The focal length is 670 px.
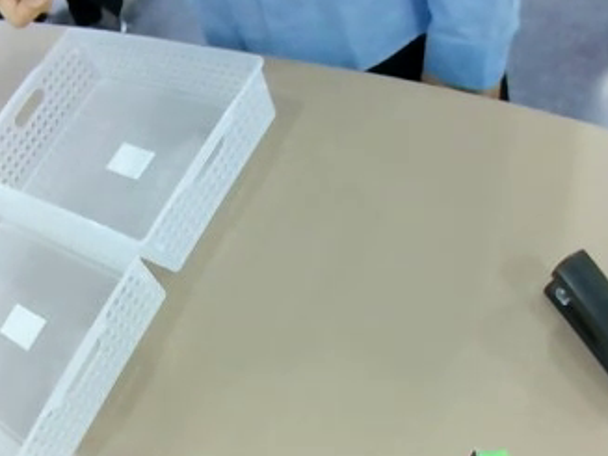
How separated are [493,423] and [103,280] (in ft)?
1.263

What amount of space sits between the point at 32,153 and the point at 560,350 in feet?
1.974

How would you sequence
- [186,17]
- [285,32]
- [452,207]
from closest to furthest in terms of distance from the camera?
[452,207] → [285,32] → [186,17]

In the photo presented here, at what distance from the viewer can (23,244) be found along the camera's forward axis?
0.693 meters

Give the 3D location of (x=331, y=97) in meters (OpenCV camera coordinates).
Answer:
(0.028, -0.129, 0.662)

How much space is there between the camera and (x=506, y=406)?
0.466 m

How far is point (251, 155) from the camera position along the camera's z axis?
0.656m

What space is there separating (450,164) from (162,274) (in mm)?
280

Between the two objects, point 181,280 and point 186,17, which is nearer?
point 181,280

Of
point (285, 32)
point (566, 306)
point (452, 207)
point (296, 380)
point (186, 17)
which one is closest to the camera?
point (566, 306)

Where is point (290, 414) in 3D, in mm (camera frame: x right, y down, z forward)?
(-10, 144, 513)

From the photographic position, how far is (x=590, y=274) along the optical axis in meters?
0.448

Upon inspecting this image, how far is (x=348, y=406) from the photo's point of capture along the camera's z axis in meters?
0.503

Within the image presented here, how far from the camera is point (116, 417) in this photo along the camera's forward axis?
557 mm

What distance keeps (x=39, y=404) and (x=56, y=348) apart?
0.057 meters

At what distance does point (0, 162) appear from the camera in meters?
0.711

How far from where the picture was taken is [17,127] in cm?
71.9

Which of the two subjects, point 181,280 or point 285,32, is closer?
point 181,280

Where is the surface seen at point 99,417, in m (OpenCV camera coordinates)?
(-0.181, 0.166, 0.562)

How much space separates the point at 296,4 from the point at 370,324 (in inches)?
13.50

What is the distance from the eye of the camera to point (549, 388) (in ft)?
1.518

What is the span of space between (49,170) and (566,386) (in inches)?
23.15

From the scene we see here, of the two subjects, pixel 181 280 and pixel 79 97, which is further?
pixel 79 97
